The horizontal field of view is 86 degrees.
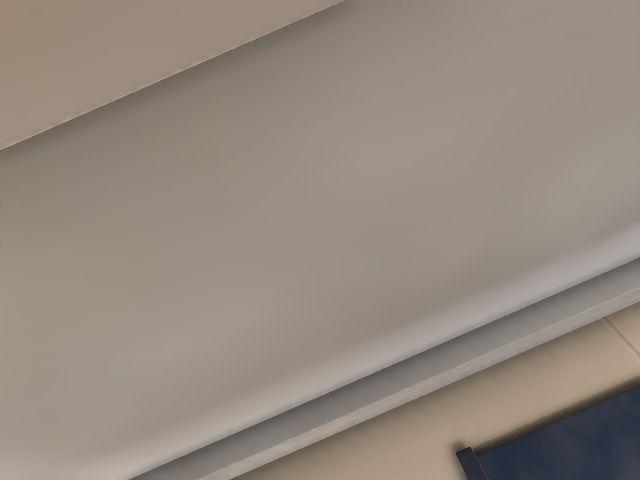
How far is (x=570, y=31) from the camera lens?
4.91 inches

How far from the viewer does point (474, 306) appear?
33.6 centimetres

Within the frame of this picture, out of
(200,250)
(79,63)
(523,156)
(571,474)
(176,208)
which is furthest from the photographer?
(571,474)

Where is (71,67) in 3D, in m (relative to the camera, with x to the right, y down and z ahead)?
(-0.049, -0.034, 0.067)

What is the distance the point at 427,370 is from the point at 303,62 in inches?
14.71

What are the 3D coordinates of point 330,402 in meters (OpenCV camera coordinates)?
(0.012, 0.187, 0.396)

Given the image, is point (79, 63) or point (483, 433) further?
point (483, 433)

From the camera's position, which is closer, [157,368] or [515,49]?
[515,49]

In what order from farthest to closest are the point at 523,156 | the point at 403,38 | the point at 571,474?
1. the point at 571,474
2. the point at 523,156
3. the point at 403,38

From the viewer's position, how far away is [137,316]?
16.9 centimetres

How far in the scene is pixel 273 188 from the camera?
0.135 m

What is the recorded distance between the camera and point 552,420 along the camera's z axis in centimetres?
41.1

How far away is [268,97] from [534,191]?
0.174 meters

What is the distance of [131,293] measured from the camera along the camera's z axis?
15.4cm

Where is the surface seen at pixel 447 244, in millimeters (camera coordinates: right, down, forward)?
(81, 3, 219)

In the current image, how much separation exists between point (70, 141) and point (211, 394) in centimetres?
24.2

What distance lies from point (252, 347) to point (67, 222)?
0.152 meters

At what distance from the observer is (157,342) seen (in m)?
0.193

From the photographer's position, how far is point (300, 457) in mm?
452

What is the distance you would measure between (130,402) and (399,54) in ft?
0.886

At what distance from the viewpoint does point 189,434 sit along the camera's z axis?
0.346 meters

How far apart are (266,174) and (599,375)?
507 millimetres
